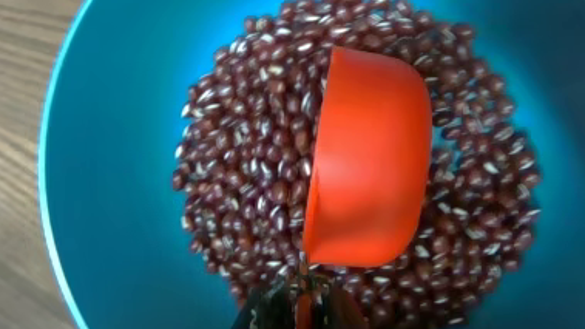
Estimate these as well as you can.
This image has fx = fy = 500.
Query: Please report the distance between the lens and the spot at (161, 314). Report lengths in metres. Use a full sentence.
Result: The z-distance from the camera to the spot at (161, 314) is 0.177m.
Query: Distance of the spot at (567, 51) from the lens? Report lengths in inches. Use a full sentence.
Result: The spot at (567, 51) lies at roughly 5.0in from the camera.
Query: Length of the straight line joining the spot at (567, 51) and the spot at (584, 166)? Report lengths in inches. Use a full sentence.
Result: A string stretched from the spot at (567, 51) to the spot at (584, 166) would measure 1.3in.
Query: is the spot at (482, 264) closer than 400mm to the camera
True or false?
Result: true
